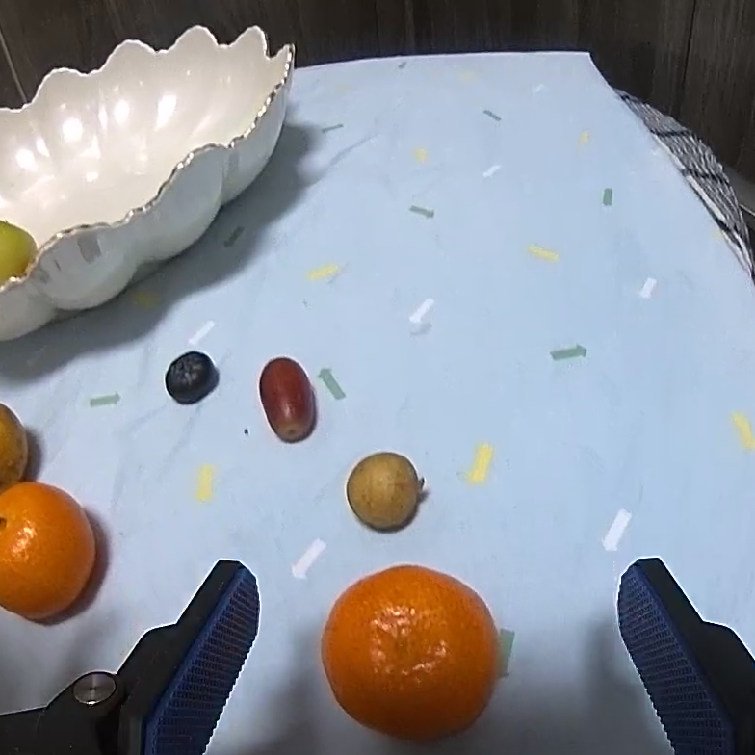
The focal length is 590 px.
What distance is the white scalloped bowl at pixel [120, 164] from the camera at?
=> 34.3 cm
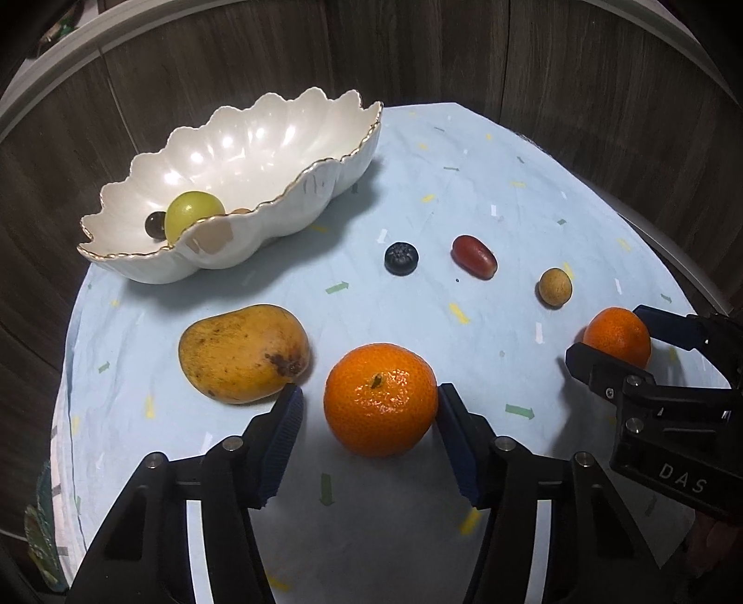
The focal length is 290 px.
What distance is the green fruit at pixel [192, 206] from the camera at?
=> 15.5 cm
